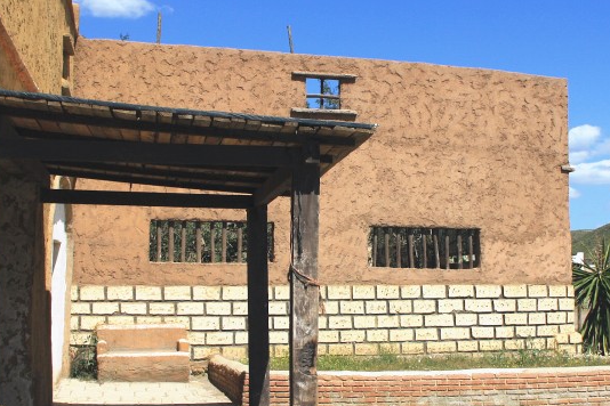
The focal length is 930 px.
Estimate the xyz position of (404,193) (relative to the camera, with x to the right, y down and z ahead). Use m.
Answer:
(1.66, -0.16, 15.35)

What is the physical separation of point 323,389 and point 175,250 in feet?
14.5

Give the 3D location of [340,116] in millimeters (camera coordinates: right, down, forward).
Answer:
(596, -1416, 15299)

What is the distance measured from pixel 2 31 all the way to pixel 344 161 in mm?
8795

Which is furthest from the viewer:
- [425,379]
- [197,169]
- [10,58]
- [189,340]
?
[189,340]

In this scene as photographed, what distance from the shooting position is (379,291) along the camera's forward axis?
15054 mm

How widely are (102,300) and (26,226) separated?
18.4 ft

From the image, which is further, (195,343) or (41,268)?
(195,343)

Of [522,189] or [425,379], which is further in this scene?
[522,189]

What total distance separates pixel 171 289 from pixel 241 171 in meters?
6.15

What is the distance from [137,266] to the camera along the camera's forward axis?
14130 millimetres

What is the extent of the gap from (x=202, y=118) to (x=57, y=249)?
6.57m

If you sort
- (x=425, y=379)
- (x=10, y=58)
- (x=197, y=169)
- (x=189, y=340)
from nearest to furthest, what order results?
(x=10, y=58) < (x=197, y=169) < (x=425, y=379) < (x=189, y=340)

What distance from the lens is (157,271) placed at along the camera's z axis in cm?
1418

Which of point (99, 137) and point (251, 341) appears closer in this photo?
point (99, 137)

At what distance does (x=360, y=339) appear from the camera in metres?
14.9

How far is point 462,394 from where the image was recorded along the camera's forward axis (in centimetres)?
1133

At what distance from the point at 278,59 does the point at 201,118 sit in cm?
870

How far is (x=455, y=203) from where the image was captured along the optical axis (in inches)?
614

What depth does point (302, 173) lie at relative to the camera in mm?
6800

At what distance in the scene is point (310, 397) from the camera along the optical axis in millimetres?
6717

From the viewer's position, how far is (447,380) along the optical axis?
1127 centimetres

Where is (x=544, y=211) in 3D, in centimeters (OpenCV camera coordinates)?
(417, 15, 1604)
